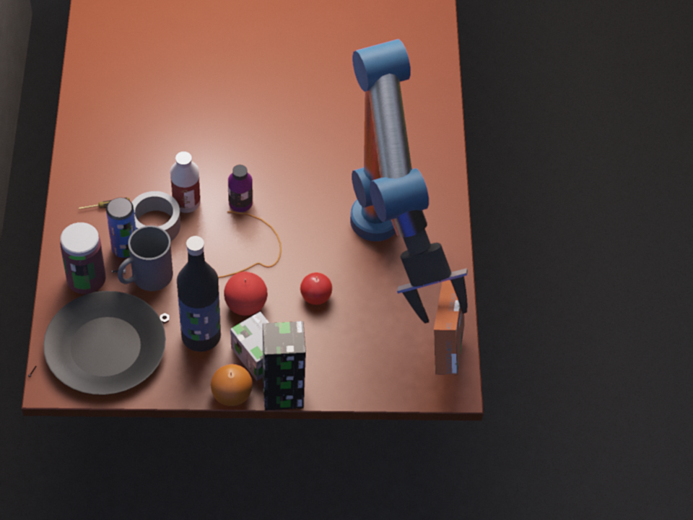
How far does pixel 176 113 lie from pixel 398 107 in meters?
0.684

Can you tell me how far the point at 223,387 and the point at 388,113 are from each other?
579 mm

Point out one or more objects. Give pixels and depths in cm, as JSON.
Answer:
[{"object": "mug", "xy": [149, 258], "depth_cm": 300.9}, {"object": "box", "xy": [284, 365], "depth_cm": 282.8}]

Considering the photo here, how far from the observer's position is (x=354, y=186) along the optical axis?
3.123 metres

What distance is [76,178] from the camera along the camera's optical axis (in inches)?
127.72

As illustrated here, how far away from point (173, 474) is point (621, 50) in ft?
6.173

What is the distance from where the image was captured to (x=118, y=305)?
3059mm

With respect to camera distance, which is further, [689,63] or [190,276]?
[689,63]

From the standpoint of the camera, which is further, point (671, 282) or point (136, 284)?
point (671, 282)

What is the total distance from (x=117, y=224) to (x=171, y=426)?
103.5 centimetres

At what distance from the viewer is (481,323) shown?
416.6 centimetres

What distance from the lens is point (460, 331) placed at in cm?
295.4

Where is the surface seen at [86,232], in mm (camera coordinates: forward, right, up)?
(2995, -487, 51)

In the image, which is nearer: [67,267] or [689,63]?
[67,267]

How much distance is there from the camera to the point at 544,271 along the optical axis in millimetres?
4268

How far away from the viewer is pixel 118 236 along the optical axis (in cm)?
307.4

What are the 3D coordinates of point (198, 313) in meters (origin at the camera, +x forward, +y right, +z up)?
(2.913, -0.270, -0.098)

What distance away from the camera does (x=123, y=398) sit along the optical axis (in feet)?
9.705
